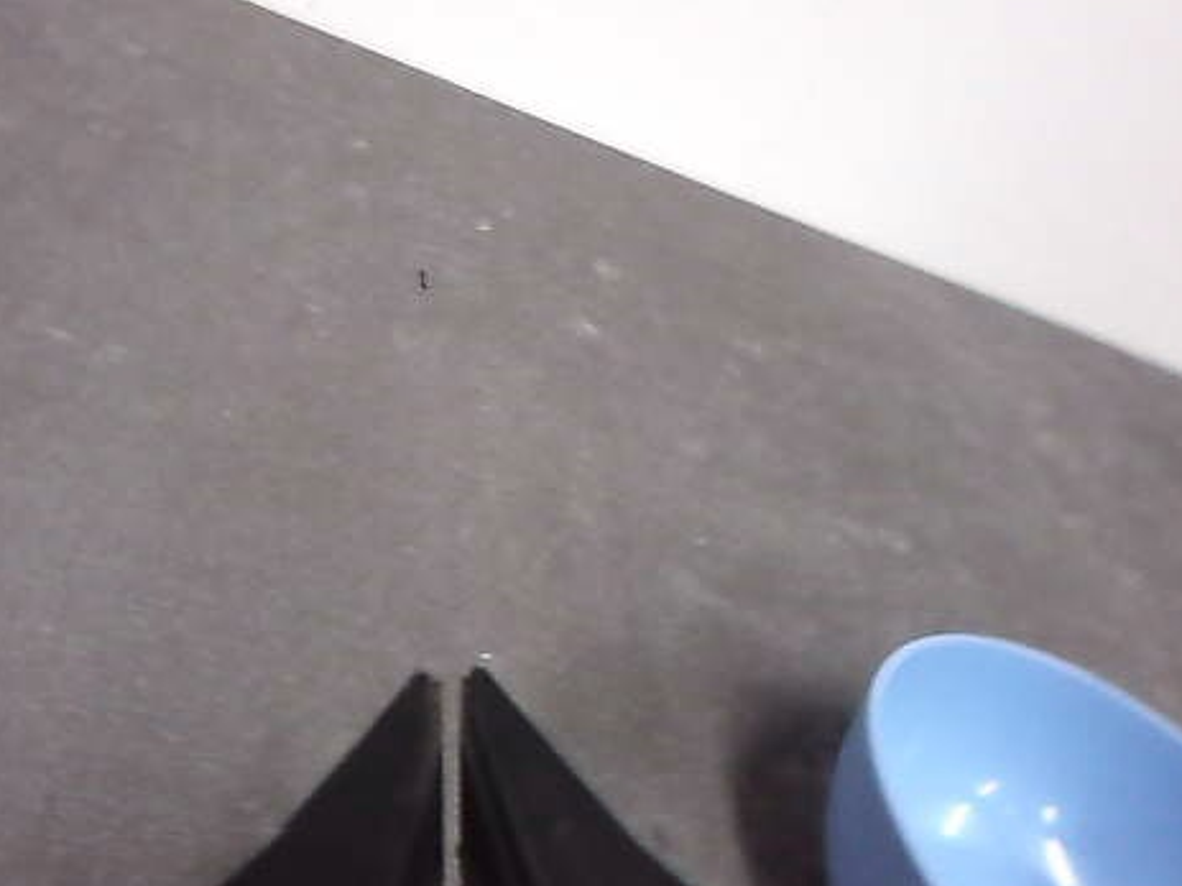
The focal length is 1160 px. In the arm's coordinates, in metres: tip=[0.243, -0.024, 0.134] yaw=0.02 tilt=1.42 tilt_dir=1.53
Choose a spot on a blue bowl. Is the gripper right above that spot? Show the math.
Blue bowl: pixel (1035, 833)
Going straight down, the gripper lands: below the picture
Gap right in the picture ~ 0.203 m
Gap up in the picture ~ 0.124 m
Picture right, in the arm's axes = (cos(yaw), sin(yaw)) = (cos(0.02), sin(0.02)) = (1.000, 0.020)
Picture up, in the arm's axes = (-sin(yaw), cos(yaw)) = (-0.020, 1.000)
Move = gap right * picture right + gap up * picture up = 0.203 * (1.000, 0.020) + 0.124 * (-0.020, 1.000) = (0.201, 0.128) m
Goal = tip + move = (0.243, -0.024) + (0.201, 0.128) = (0.444, 0.104) m
Length of the move = sqrt(0.201**2 + 0.128**2) = 0.238 m
Lined up (within 0.02 m)? 0.238 >= 0.02, so no
